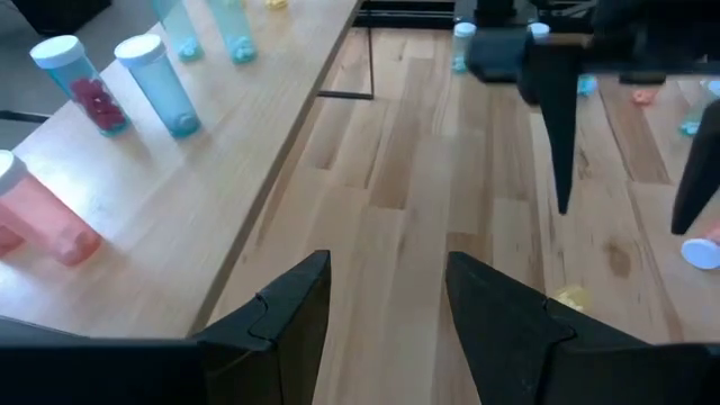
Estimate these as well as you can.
Query: In a horizontally flipped copy of this image, which side of the cap at (59, 51) would the blue bottle at (231, 18) be on, right or left?
Result: left
Query: To push the blue bottle at (231, 18) away from the cap at (59, 51), should I put my hand on the right or left side of the blue bottle at (231, 18), as seen from the camera?
Result: left
